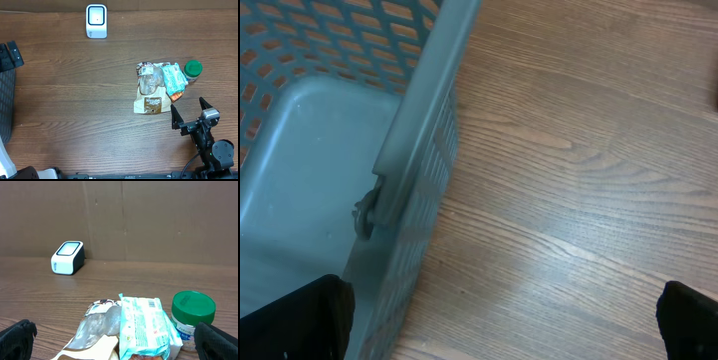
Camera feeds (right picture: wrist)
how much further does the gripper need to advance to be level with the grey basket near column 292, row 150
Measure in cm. About 29.5 centimetres
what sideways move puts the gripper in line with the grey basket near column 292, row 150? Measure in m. Left by 0.255 metres
